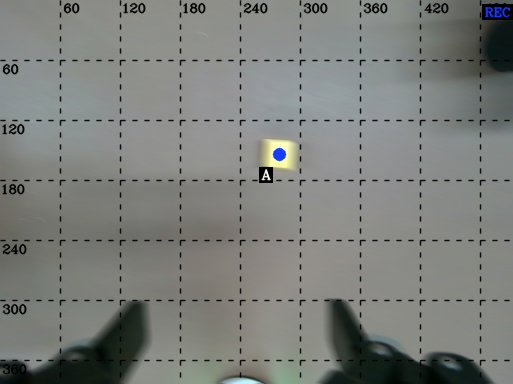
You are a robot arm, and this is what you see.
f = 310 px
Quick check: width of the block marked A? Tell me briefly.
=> I'd put it at 5.2 cm.
